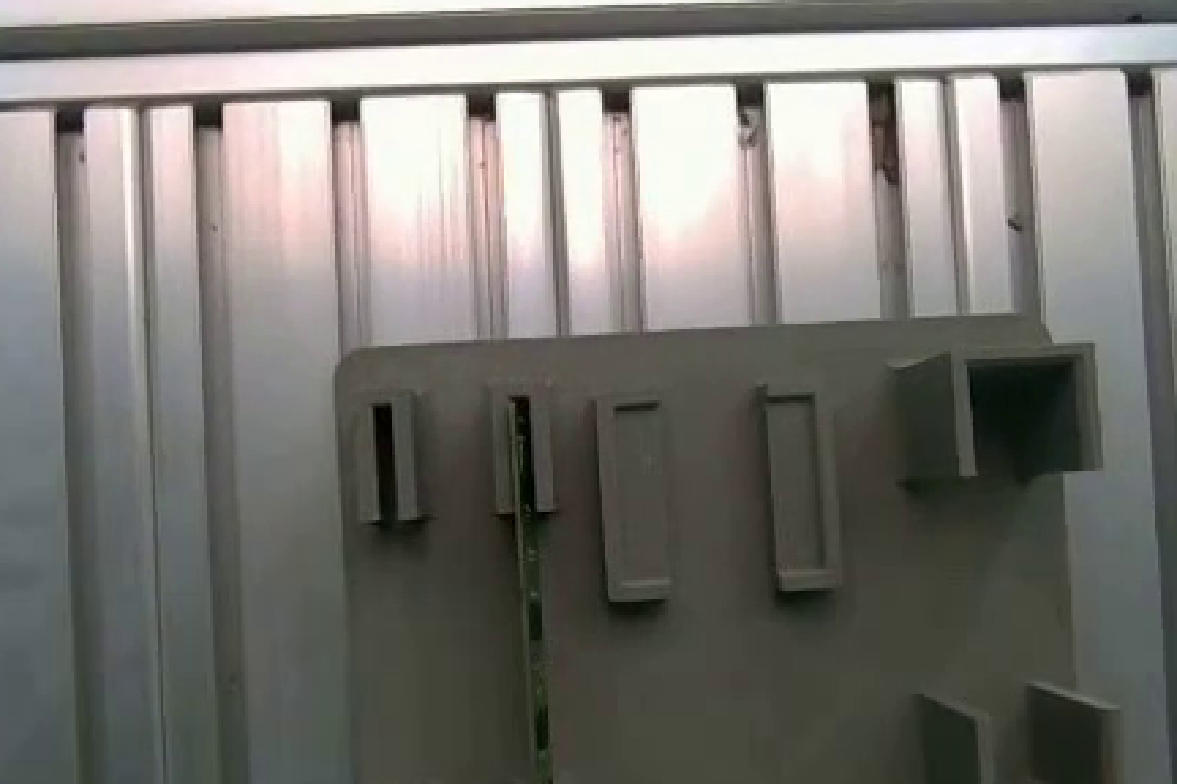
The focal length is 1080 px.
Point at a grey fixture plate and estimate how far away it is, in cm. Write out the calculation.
Location: (747, 651)
Endpoints: (356, 733), (1028, 697)
Size in the image = sqrt((1028 - 356)**2 + (733 - 697)**2) = 673 px
Real size ~ 19.1 cm
Depth = focal length * real size / size in the image = 1080 * 19.1 / 673 = 30.7 cm
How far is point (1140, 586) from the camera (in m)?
0.32
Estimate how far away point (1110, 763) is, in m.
0.27
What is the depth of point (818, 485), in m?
0.30
